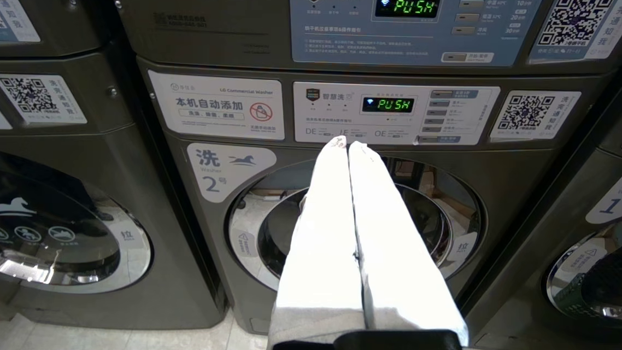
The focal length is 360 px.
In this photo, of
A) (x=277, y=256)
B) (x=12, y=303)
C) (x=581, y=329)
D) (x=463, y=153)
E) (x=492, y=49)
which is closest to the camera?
(x=492, y=49)

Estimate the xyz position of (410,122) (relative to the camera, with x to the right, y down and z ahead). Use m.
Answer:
(0.142, -0.075, 0.517)

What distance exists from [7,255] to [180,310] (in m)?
0.454

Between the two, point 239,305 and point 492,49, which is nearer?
point 492,49

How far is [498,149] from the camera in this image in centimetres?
56.1

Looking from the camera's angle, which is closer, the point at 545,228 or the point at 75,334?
the point at 545,228

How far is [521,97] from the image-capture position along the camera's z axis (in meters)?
0.491

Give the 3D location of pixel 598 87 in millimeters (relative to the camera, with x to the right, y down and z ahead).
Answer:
(393, -119, 485)

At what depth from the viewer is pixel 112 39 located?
0.513 m

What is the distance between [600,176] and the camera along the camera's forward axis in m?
0.585

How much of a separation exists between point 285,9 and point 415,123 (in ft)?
0.786

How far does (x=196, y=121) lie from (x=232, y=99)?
0.075 m

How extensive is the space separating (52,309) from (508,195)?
129.1cm

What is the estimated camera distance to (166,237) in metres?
0.815

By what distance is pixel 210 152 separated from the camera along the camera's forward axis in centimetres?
58.5

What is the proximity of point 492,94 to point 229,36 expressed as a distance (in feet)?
1.156

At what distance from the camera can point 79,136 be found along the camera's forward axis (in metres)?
0.584

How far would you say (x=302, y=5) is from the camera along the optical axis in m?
0.401

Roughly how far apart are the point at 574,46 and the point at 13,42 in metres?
0.709

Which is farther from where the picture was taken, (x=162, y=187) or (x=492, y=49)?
(x=162, y=187)

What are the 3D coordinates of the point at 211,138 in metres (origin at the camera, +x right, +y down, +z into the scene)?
(-0.154, -0.057, 0.563)

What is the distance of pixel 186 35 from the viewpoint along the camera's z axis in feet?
1.443

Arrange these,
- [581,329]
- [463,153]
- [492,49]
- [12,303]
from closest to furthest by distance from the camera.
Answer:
1. [492,49]
2. [463,153]
3. [581,329]
4. [12,303]
